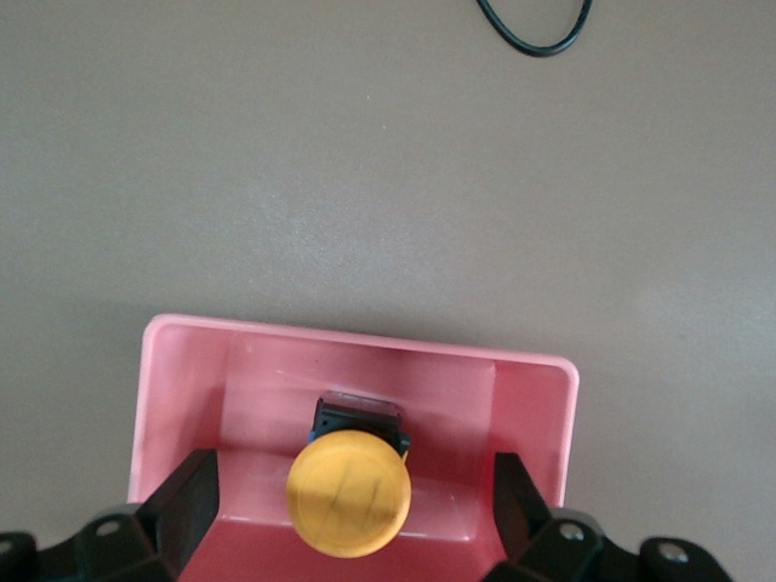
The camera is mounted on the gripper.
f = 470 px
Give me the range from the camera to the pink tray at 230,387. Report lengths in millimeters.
Close to 219 mm.
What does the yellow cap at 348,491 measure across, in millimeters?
Something like 38 mm.
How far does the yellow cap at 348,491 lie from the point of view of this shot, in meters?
Depth: 0.144 m.
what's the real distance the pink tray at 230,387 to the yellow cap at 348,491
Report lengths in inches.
Close to 3.9 in.
